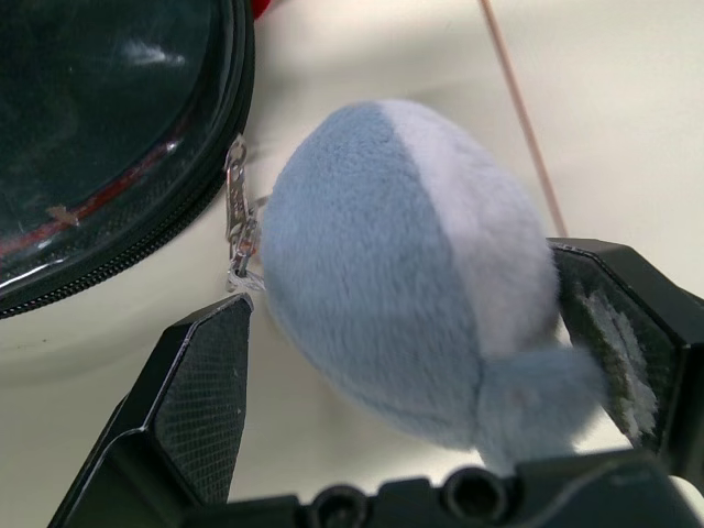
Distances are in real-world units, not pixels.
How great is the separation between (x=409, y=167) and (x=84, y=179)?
0.300ft

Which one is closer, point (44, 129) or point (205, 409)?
point (205, 409)

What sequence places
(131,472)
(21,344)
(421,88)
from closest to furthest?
(131,472)
(21,344)
(421,88)

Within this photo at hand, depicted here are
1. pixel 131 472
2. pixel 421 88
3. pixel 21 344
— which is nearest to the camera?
pixel 131 472

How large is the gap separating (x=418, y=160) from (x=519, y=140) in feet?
0.36

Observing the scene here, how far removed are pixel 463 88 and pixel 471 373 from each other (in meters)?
0.13

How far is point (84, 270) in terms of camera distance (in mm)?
120

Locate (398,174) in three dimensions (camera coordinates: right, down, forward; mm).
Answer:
(10, -16, 79)

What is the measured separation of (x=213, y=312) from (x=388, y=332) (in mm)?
33

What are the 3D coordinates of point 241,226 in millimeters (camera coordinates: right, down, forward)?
(-32, -11, 132)

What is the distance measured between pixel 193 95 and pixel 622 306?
0.12 meters

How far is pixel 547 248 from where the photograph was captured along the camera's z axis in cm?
8.1

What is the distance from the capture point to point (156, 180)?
0.12m

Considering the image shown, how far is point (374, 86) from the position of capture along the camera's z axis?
154 mm

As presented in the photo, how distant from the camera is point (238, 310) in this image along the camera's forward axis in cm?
8.9

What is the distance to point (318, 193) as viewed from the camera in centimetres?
8.7

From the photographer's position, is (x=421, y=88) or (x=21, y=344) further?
(x=421, y=88)

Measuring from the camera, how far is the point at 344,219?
0.265 feet

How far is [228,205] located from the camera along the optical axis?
0.13 meters

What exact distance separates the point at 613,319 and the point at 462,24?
0.14 metres

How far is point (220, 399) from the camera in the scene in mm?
79

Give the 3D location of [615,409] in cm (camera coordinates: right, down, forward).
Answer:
(4.3, 2.4, 6.9)

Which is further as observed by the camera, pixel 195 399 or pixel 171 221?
pixel 171 221
